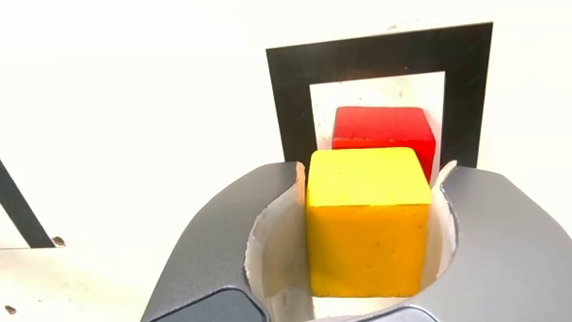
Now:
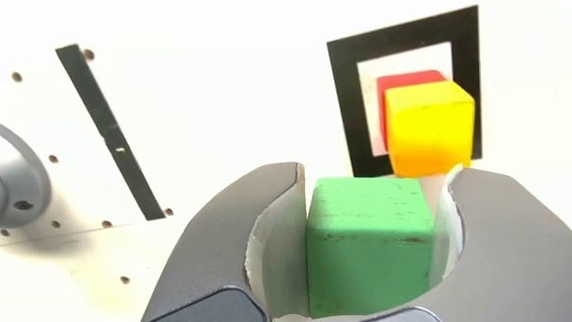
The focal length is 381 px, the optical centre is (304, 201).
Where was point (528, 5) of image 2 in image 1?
[566, 33]
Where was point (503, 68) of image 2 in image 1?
[515, 118]
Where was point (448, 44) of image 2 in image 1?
[441, 75]
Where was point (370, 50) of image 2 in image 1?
[329, 71]
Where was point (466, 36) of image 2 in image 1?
[469, 67]
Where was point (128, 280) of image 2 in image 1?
[16, 311]
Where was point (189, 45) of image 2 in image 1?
[69, 29]
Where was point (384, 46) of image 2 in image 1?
[349, 66]
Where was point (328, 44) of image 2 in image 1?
[268, 53]
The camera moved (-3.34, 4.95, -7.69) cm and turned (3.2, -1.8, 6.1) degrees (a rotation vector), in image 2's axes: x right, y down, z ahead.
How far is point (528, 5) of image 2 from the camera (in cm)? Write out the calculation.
Match in image 1: (566, 33)
Lens distortion: small
Without the rotation = (566, 33) rotated by (-3.2, 1.8, -6.1) degrees = (559, 27)
Shift in x = 559 − 528 = 31 px
Pixels from centre = 559 − 304 = 255 px
Depth = (focal length × move right − pixels from centre × move ahead) ÷ shift = (381 × (-3.34) − 255 × (-7.69)) ÷ 31 = (-1272.54 − (-1960.95)) ÷ 31 = 688.41 ÷ 31 = 22.2 cm
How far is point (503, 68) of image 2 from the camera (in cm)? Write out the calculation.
Match in image 1: (515, 118)
Lens distortion: small
Without the rotation = (515, 118) rotated by (-3.2, 1.8, -6.1) degrees = (519, 116)
Shift in y = 116 − 68 = 48 px
Pixels from centre = 116 − 201 = -85 px
Depth = (focal length × move down − pixels from centre × move ahead) ÷ shift = (381 × 4.95 − (-85) × (-7.69)) ÷ 48 = (1885.95 − 653.65) ÷ 48 = 1232.3 ÷ 48 = 25.7 cm
